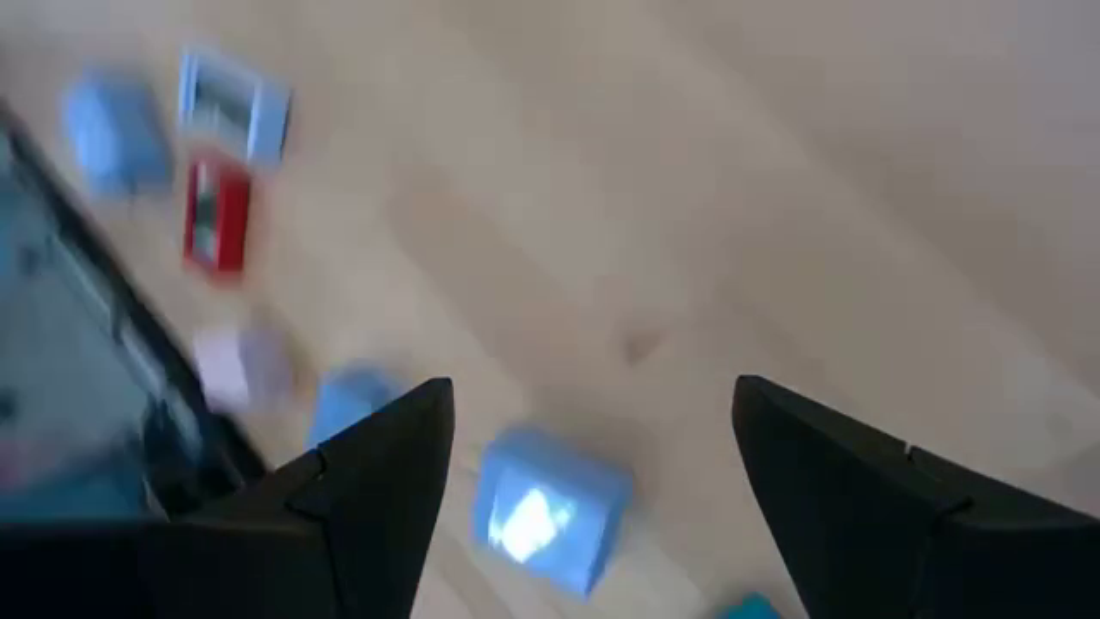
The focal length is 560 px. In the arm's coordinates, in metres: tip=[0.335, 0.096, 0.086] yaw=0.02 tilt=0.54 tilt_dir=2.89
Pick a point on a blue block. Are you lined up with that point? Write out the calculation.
Blue block: pixel (552, 501)
Going straight down, the gripper lands at: (719, 307)
Gap right in the picture ≈ -0.051 m
Gap up in the picture ≈ -0.075 m
Picture right, in the arm's axes = (cos(yaw), sin(yaw)) = (cos(0.02), sin(0.02)) = (1.000, 0.020)
Picture up, in the arm's axes = (-sin(yaw), cos(yaw)) = (-0.020, 1.000)
Move = gap right × picture right + gap up × picture up = -0.051 × (1.000, 0.020) + (-0.075) × (-0.020, 1.000) = (-0.049, -0.076) m
Target = tip + move = (0.335, 0.096) + (-0.049, -0.076) = (0.286, 0.020) m
Distance to move = √((-0.049)² + (-0.076)²) = 0.090 m
Lined up (within 0.02 m)? 0.090 ≥ 0.02, so no
